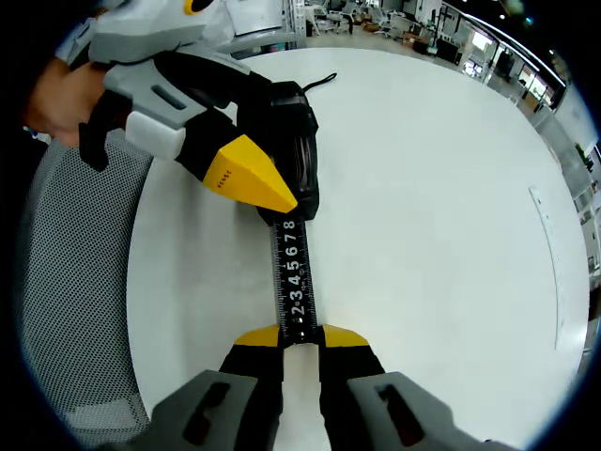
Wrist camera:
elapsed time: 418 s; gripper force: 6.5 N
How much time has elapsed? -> 418 s
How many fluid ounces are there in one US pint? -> 16 fluid ounces
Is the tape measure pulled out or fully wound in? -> The tape measure is partly pulled out, with some of its black blade showing.
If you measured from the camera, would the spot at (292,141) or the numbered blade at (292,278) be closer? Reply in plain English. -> The spot at (292,141) is closest.
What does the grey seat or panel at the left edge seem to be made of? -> It seems to be made of a woven mesh.
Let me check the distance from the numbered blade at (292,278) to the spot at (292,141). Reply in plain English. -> It comes to 8.1 centimeters.
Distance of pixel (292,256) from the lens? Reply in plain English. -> Maybe 12.6 centimeters.
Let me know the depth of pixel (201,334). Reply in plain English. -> The camera is 12.4 centimeters from pixel (201,334).
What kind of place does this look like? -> An open office or workshop
